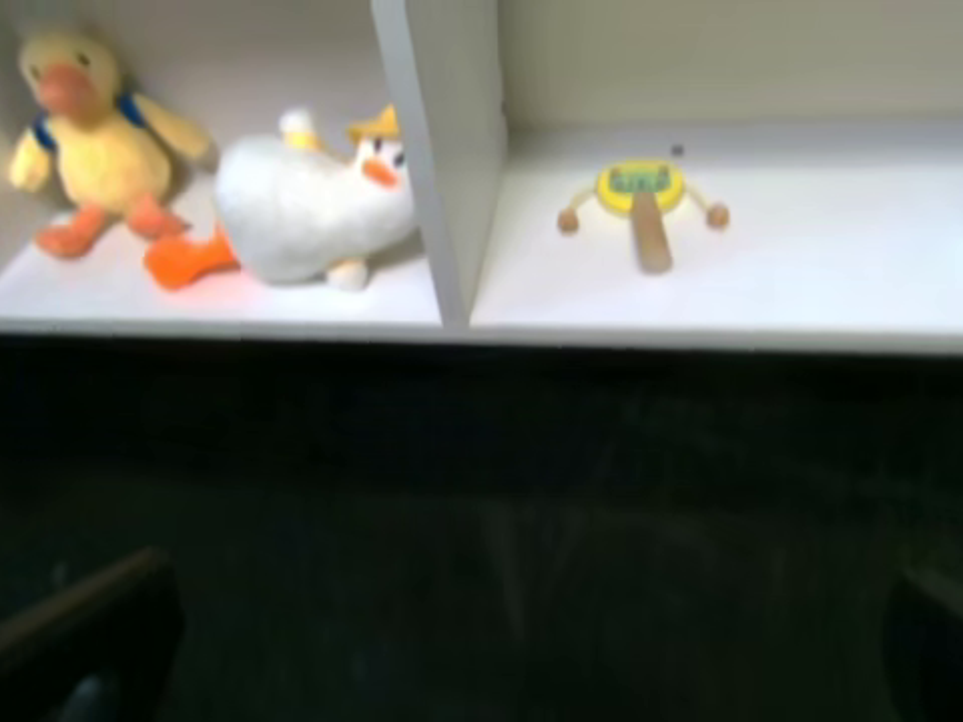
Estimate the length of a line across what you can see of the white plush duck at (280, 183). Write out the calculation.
Actual size ≈ 8.5 cm
Endpoints: (280, 119), (280, 283)
Apparent size = 283 - 119 = 164 px
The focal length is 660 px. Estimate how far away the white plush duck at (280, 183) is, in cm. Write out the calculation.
Distance = focal length * actual size / apparent size = 660 * 8.5 / 164 = 34.2 cm
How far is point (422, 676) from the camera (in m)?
0.303
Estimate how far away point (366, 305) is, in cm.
34.9
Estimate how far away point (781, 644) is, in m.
0.295
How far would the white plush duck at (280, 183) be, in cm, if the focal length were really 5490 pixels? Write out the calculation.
Distance = focal length * actual size / apparent size = 5490 * 8.5 / 164 = 284.5 cm
